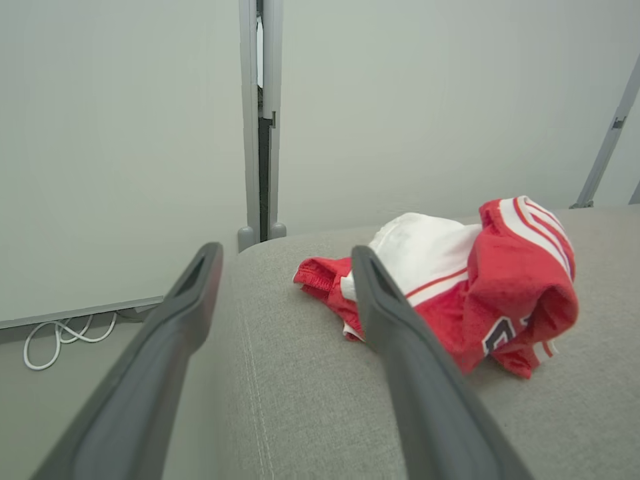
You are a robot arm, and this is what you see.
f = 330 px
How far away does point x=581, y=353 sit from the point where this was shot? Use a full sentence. The camera sees point x=581, y=353 at a depth of 306 millimeters.
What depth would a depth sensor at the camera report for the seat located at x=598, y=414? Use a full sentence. From where the picture was taken, the seat located at x=598, y=414 is about 255 millimeters away.
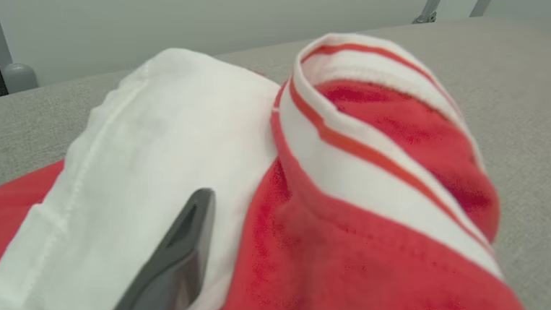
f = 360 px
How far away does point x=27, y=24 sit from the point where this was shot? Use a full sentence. The camera sees point x=27, y=24 at a depth of 458 millimeters.
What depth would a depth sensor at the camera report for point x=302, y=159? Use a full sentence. From where the picture was taken, point x=302, y=159 is about 106 millimeters away.
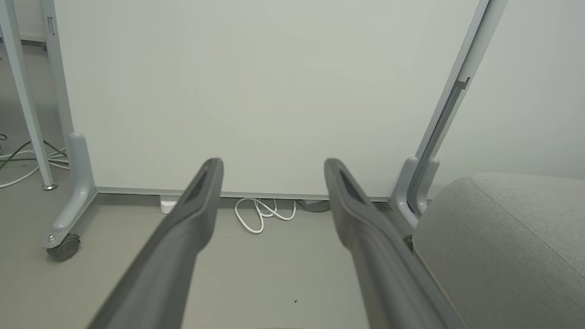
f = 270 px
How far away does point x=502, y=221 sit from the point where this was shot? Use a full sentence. The camera sees point x=502, y=221 at a depth of 487 millimeters.
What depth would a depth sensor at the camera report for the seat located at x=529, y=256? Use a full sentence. From where the picture was taken, the seat located at x=529, y=256 is about 430 millimeters away.
